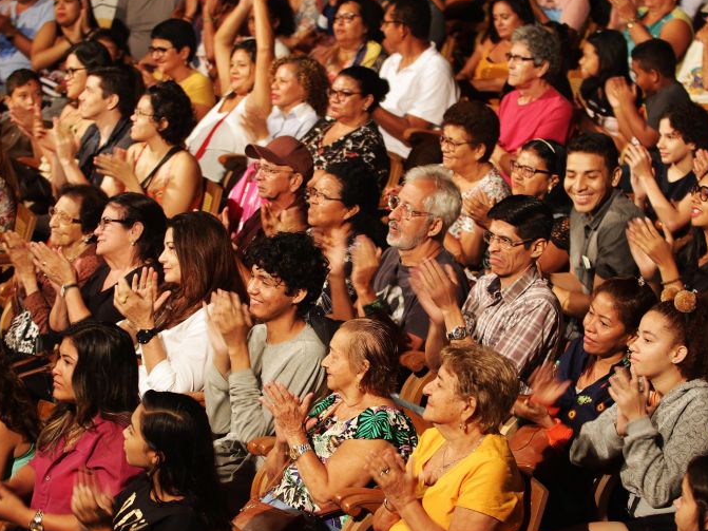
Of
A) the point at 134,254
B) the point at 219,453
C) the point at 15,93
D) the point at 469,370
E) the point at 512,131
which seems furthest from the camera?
the point at 15,93

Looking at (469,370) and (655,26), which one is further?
(655,26)

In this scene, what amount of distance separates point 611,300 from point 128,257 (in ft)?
9.19

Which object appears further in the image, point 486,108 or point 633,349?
point 486,108

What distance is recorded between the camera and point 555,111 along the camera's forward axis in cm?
1174

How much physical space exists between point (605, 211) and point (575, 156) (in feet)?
0.88

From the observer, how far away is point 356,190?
9.90 m

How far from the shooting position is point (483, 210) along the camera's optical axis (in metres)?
10.1

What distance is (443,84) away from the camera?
1297cm

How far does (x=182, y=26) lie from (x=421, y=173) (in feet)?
17.5

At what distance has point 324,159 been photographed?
36.9 feet

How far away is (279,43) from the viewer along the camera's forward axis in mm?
15053

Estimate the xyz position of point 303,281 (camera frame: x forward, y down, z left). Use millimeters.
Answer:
(7898, 54, 174)

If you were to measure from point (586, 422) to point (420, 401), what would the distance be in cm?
121

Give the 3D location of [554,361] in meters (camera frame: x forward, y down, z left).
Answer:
(7.95, 0.33, -0.69)

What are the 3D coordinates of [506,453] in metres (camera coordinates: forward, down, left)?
(6.03, 0.49, -0.40)

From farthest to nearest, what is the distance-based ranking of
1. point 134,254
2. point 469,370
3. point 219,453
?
point 134,254, point 219,453, point 469,370

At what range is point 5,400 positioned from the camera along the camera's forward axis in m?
7.68

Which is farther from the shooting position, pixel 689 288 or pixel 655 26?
pixel 655 26

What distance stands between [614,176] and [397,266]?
42.4 inches

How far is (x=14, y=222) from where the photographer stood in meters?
11.9

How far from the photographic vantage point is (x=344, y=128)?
11.6 metres

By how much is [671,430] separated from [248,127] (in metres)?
6.55
